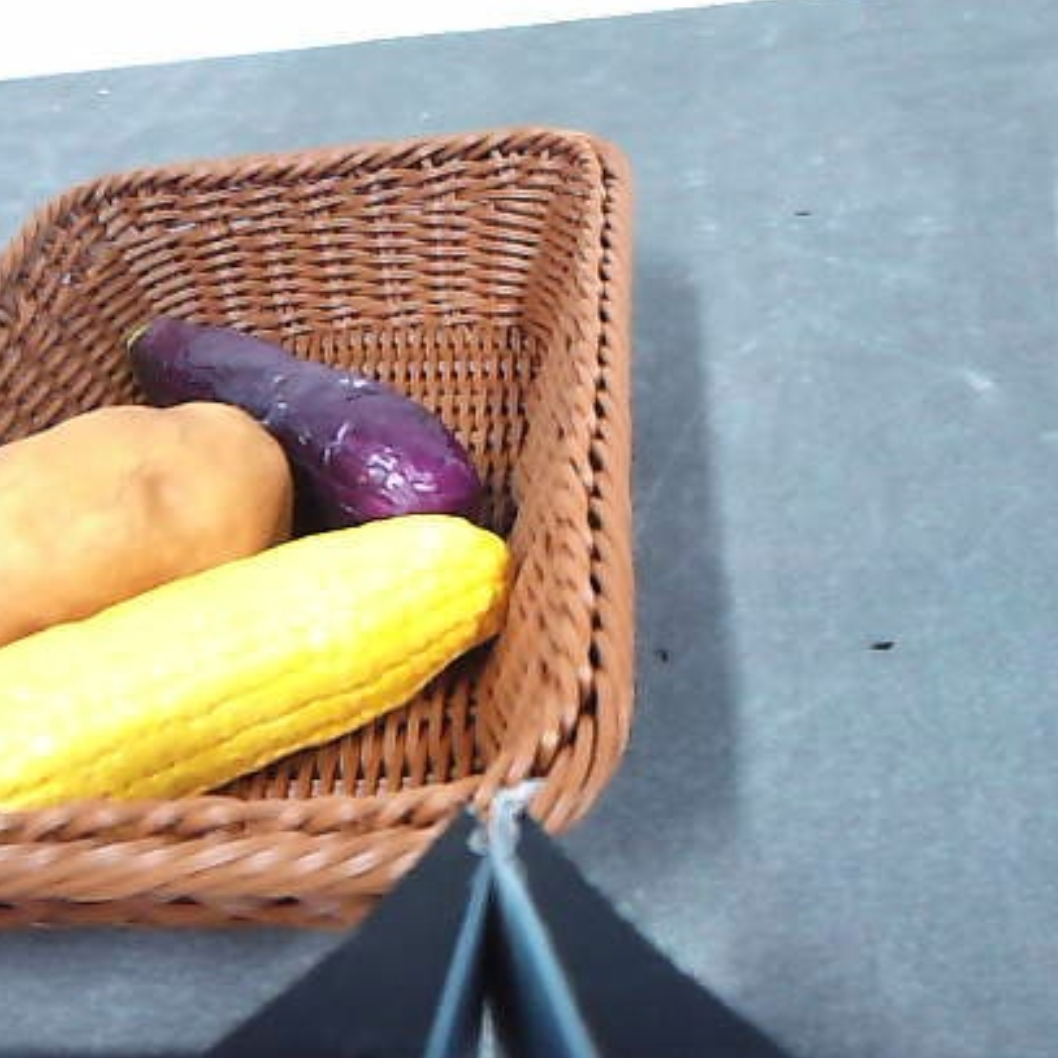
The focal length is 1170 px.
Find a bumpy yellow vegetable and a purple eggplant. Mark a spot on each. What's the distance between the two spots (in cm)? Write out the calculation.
Bumpy yellow vegetable: pixel (253, 661), depth ≈ 23.4 cm
Purple eggplant: pixel (373, 456), depth ≈ 28.1 cm
Gap across the image ≈ 5.1 cm
Depth gap = 28.1 − 23.4 = 4.7 cm
Distance = √(gap across the image² + depth gap²) = √(5.1² + 4.7²) = 6.9 cm
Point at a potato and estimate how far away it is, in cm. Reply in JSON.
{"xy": [107, 505], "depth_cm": 24.6}
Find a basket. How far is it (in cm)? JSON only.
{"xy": [453, 266], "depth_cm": 39.6}
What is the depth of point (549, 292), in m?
0.384
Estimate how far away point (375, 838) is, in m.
0.178
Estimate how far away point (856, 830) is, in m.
0.244
